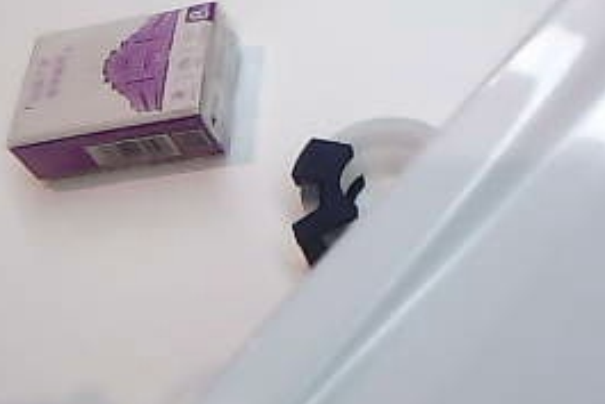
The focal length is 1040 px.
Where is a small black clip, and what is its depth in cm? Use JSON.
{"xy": [323, 163], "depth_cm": 31.4}
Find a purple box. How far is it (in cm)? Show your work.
Position in the image: (119, 94)
Endpoints: (16, 107), (235, 75)
Size in the image = sqrt((235 - 16)**2 + (107 - 75)**2) = 221 px
Actual size ~ 7.8 cm
Depth = focal length * actual size / size in the image = 1040 * 7.8 / 221 = 36.7 cm
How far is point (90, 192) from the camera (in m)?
0.366
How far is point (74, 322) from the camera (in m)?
0.332
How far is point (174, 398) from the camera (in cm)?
30.1
